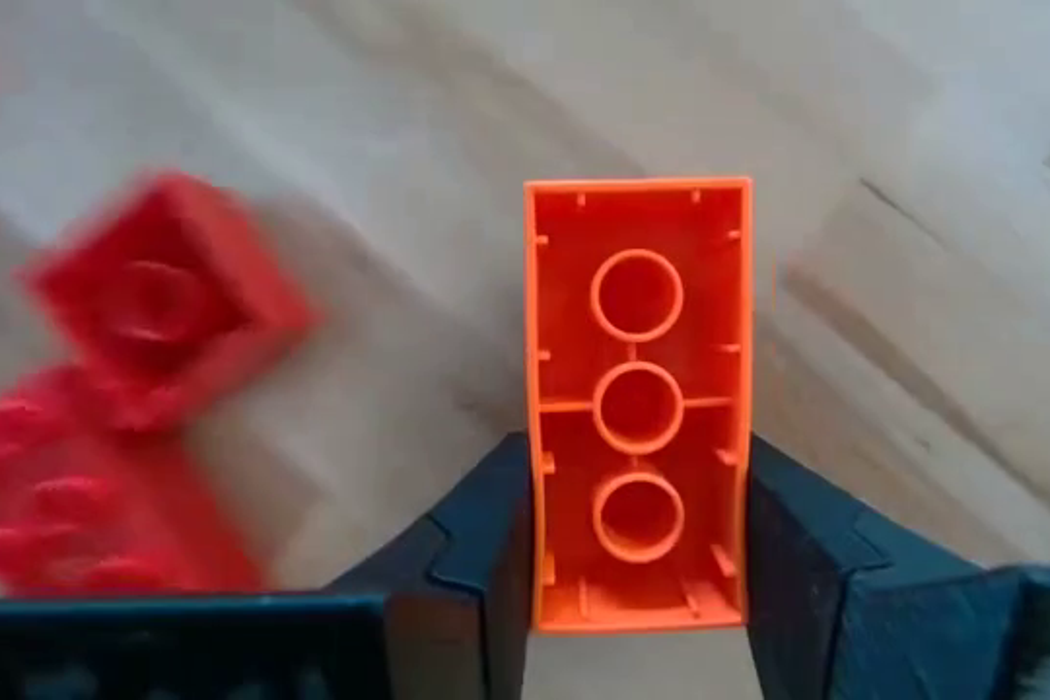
To fit around the orange block, the fingers should spread 32 mm.
In real life, the orange block is about 63 mm long.
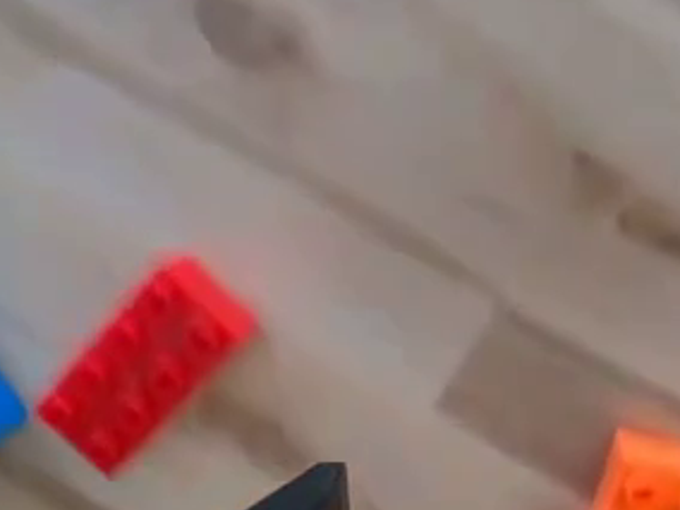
To fit around the red block, the fingers should spread 31 mm.
In real life, the red block is about 65 mm long.
